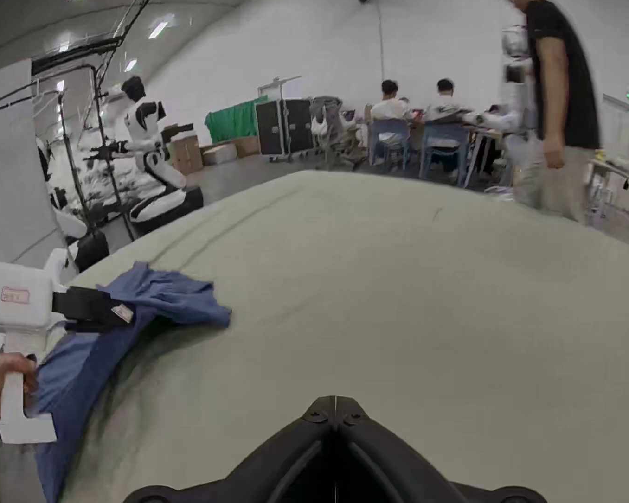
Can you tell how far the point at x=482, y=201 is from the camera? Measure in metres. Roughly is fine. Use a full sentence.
The point at x=482, y=201 is at a depth of 0.89 m.

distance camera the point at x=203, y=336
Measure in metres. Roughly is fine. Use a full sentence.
From the lens, the point at x=203, y=336 is about 0.40 m away.

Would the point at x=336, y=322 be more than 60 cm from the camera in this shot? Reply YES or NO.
NO

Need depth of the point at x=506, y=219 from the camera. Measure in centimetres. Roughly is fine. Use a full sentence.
The range from the camera to the point at x=506, y=219 is 73 cm.

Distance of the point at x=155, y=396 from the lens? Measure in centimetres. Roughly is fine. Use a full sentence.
The distance between the lens and the point at x=155, y=396 is 30 cm.

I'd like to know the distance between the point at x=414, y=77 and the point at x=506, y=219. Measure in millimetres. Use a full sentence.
The vector from the point at x=414, y=77 to the point at x=506, y=219 has a length of 5668 mm.

